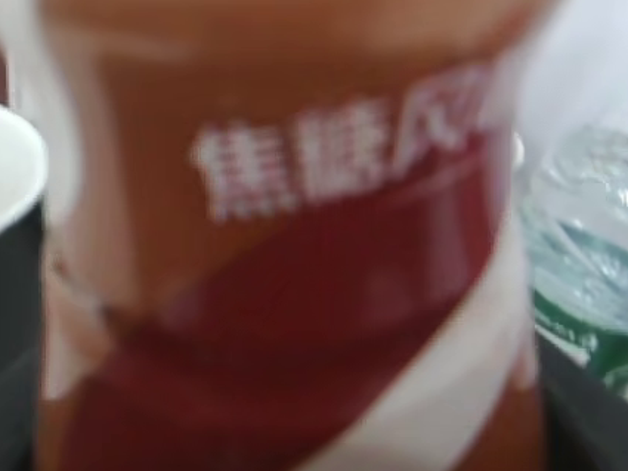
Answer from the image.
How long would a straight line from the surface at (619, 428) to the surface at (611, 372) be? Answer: 14.1 cm
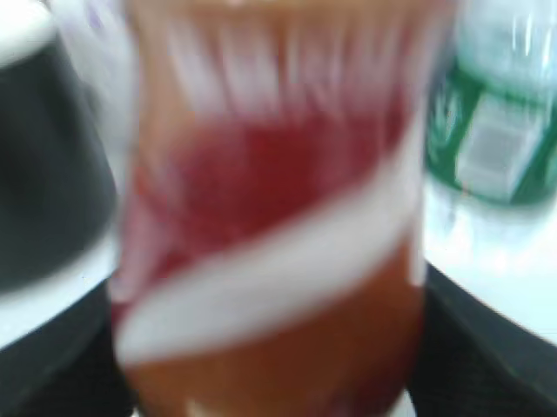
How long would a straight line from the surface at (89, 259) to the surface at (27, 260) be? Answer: 2.6 cm
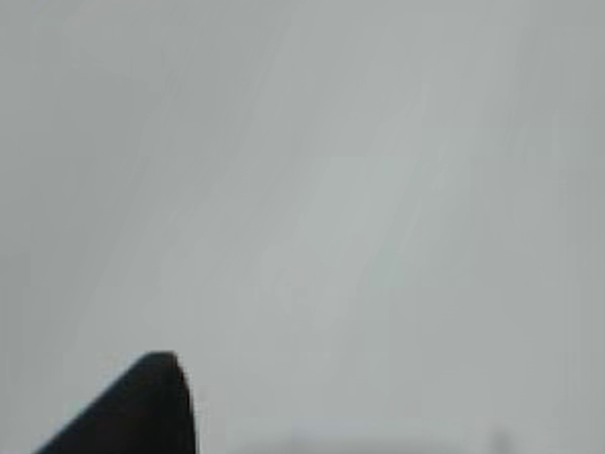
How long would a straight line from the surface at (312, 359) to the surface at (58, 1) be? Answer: 17.1 cm
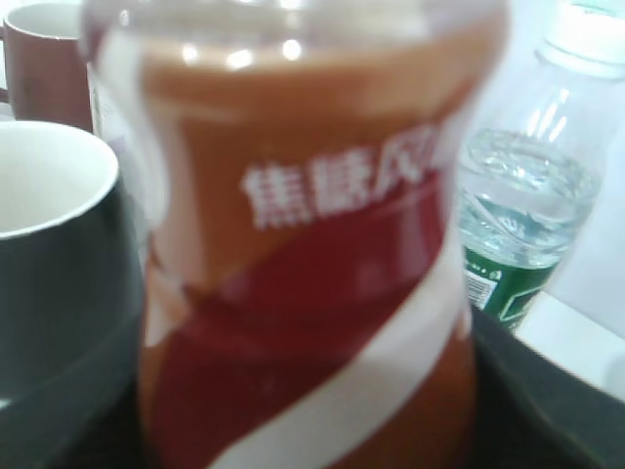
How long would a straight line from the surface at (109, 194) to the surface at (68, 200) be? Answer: 4.2 cm
